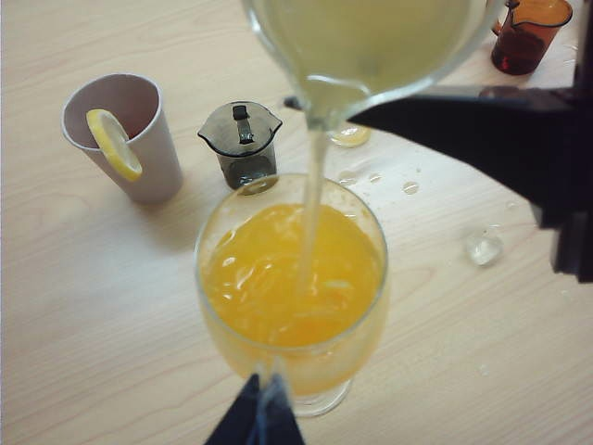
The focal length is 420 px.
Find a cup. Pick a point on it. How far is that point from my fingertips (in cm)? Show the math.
Where the fingertips would meet: at (263, 392), depth: about 9.5 cm
Cup: at (131, 96), depth: about 34.4 cm
Forward = object depth - fingertip depth = 34.4 - 9.5 = 24.9 cm
Right of the fingertips: about -13.2 cm
Down from the fingertips: about -14.1 cm
Distance = sqrt(forward^2 + right^2 + down^2) = sqrt(24.9^2 + (-13.2)^2 + (-14.1)^2) = 31.5 cm
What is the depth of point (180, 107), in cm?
44.1
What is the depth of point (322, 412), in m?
0.298
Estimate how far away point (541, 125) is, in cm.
10.3
